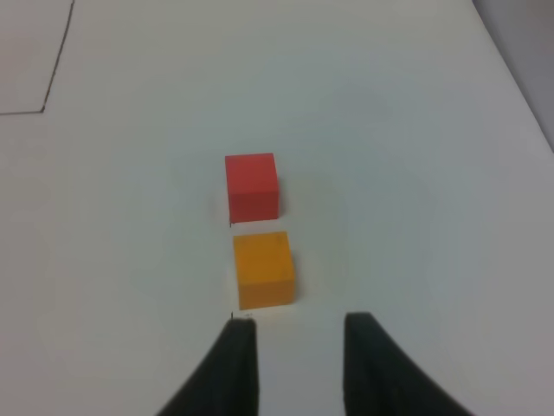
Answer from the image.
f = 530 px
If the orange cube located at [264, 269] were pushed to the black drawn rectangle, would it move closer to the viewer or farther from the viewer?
farther
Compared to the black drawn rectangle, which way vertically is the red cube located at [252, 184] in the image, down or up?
down
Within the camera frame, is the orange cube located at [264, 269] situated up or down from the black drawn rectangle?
down
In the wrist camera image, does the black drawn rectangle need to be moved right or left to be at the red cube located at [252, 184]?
right
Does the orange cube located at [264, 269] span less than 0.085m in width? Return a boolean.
true
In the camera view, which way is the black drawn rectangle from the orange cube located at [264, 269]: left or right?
left
